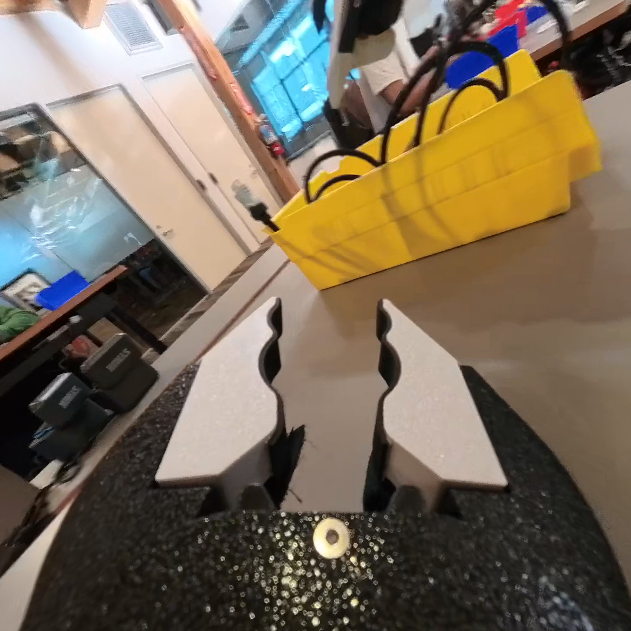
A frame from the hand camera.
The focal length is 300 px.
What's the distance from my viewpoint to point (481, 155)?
Estimated at 23.0 centimeters.
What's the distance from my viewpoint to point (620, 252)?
Estimated at 18.4 centimeters.
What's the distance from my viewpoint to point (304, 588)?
Estimated at 4.2 centimeters.
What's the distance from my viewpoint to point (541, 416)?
Estimated at 13.6 centimeters.
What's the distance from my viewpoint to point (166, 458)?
Estimated at 6.6 centimeters.
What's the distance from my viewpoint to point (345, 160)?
Estimated at 45.7 centimeters.
